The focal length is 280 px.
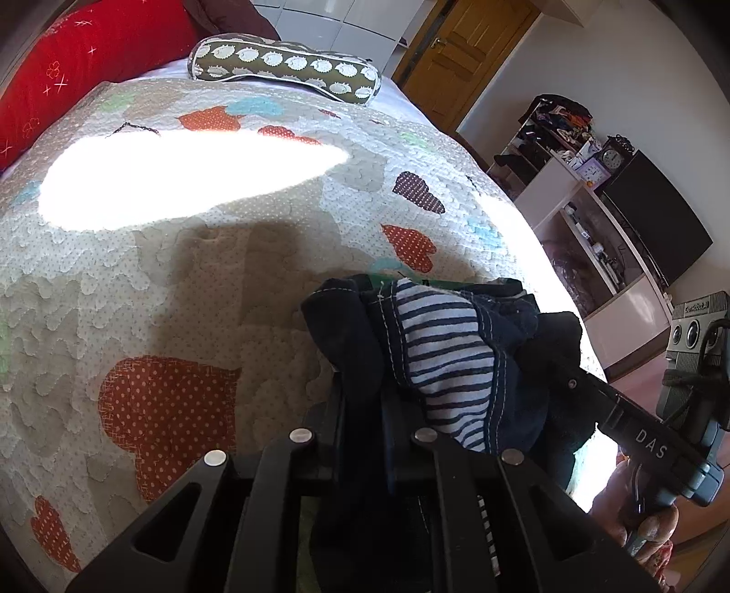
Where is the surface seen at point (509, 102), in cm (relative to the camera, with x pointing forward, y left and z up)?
(195.3, -145.9, 203.8)

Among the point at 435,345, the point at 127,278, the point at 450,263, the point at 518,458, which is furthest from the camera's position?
the point at 450,263

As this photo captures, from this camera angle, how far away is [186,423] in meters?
0.115

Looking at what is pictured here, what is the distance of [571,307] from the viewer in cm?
36.8

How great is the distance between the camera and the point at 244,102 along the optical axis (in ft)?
1.030

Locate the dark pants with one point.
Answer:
(511, 346)

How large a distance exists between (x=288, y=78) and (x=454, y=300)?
575 millimetres

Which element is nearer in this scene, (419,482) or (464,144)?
(419,482)

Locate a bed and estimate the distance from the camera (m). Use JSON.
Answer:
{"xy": [183, 283], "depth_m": 0.153}

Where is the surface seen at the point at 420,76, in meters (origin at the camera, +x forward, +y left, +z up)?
(1.956, -0.546, 2.189)

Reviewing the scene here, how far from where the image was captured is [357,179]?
296mm

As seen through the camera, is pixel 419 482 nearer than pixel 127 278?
Yes

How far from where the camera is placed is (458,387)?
10.6cm

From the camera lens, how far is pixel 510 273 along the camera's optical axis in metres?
0.318

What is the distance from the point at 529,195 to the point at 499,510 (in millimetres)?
1864

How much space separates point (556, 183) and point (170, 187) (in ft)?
5.870

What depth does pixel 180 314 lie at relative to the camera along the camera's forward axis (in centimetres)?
14.4

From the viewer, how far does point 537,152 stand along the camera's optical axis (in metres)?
1.551

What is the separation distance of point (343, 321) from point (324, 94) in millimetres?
576
